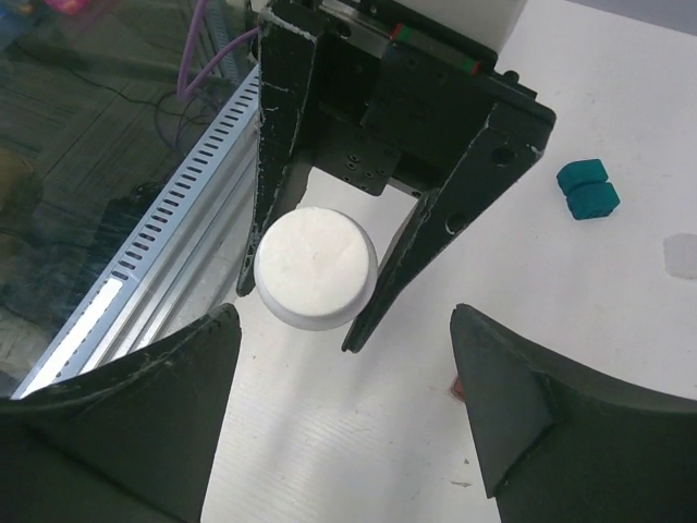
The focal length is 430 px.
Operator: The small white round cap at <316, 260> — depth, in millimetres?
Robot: Around 148 millimetres.
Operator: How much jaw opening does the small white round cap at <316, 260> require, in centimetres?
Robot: I'd say 4.3 centimetres.
